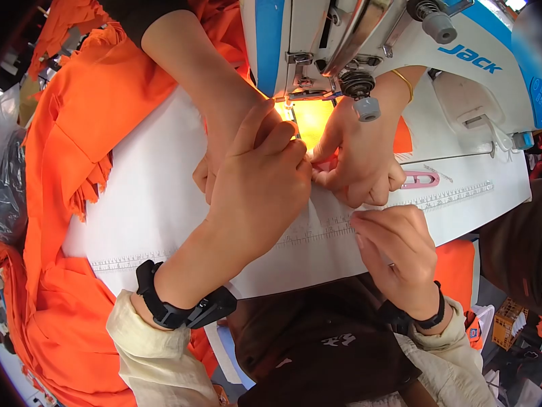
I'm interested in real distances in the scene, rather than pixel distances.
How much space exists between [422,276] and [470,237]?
0.666m

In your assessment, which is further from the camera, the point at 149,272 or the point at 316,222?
the point at 316,222

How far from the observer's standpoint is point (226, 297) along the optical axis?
205mm

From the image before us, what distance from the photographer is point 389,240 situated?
154 mm

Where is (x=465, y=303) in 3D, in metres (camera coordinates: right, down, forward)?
(0.705, 0.358, 0.439)

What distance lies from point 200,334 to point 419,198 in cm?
79.2

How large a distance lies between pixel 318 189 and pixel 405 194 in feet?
0.394

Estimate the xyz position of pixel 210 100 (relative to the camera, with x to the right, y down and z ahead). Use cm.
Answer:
(-5.5, -9.3, 16.7)

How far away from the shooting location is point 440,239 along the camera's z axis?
22.9 cm

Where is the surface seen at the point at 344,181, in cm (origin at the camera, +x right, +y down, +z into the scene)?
(6.9, -2.1, 18.7)

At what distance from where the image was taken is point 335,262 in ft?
0.772

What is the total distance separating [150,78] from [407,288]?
1.297ft

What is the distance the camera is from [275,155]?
0.512ft

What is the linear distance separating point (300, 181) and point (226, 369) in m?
0.655

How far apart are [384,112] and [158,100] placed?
0.879 ft

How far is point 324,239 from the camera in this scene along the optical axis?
0.780ft

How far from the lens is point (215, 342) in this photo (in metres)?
0.502

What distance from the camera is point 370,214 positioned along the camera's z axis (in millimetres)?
180

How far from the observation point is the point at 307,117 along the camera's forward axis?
0.237 metres
